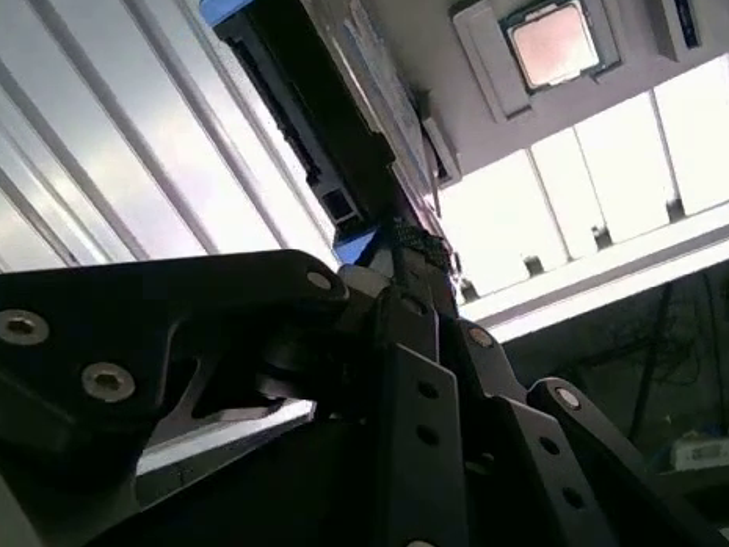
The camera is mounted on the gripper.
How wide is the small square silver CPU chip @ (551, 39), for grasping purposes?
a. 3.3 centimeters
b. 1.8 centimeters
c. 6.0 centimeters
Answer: a
